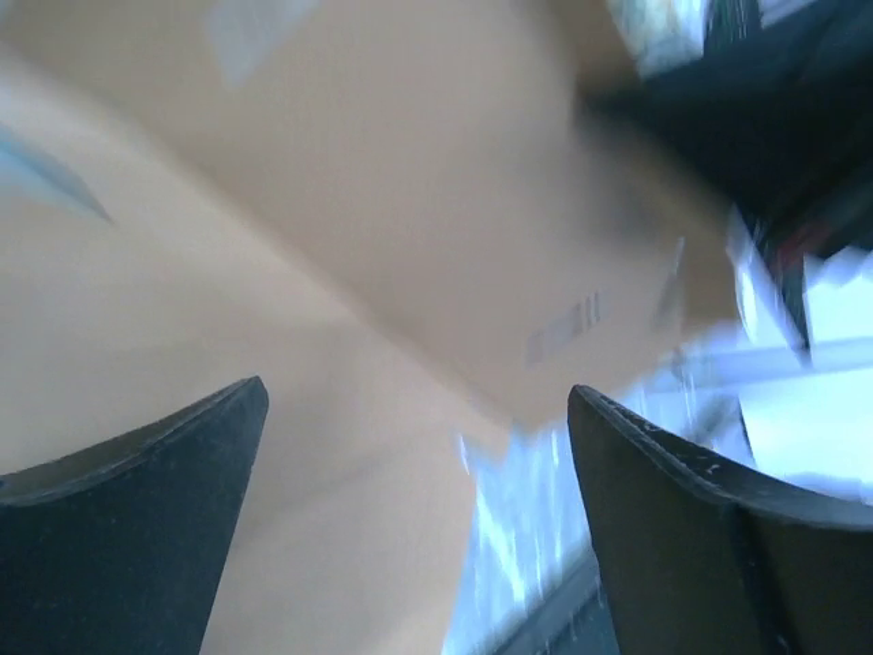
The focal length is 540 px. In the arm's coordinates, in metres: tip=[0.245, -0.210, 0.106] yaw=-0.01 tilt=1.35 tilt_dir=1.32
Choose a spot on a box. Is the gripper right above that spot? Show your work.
Box: at (392, 139)
Going straight down, the gripper lands at: (250, 430)
Error right in the picture ≈ 0.005 m
Error up in the picture ≈ 0.102 m
Picture right, in the arm's axes = (cos(yaw), sin(yaw)) = (cos(-0.01), sin(-0.01)) = (1.000, -0.010)
Picture up, in the arm's axes = (-sin(yaw), cos(yaw)) = (0.010, 1.000)
Move = error right × picture right + error up × picture up = 0.005 × (1.000, -0.010) + 0.102 × (0.010, 1.000) = (0.006, 0.102) m
Goal = tip + move = (0.245, -0.210) + (0.006, 0.102) = (0.251, -0.108) m
Distance to move = √(0.006² + 0.102²) = 0.102 m
Lined up (within 0.02 m)? 0.102 ≥ 0.02, so no
